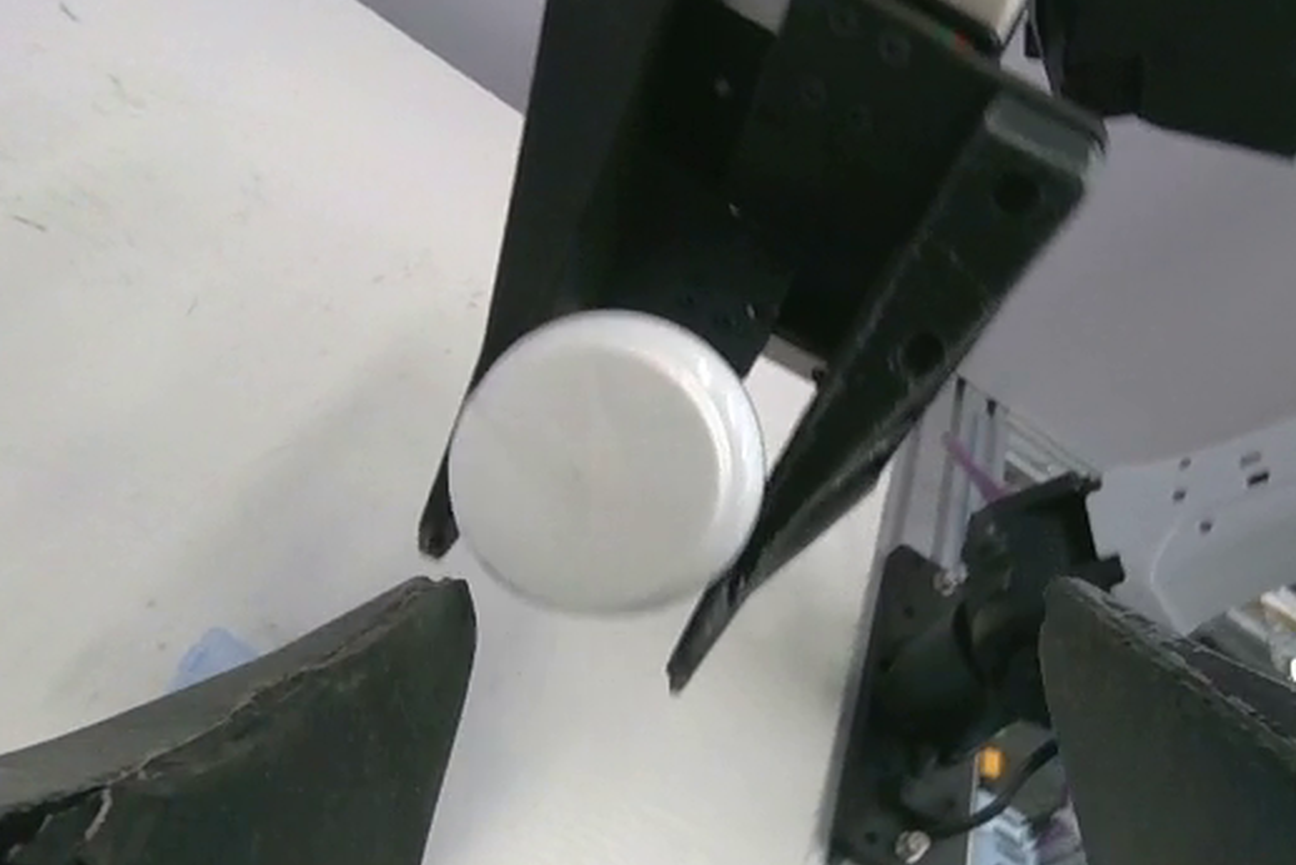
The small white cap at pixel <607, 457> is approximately 4 cm in width.
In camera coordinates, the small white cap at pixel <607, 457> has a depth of 14 cm.
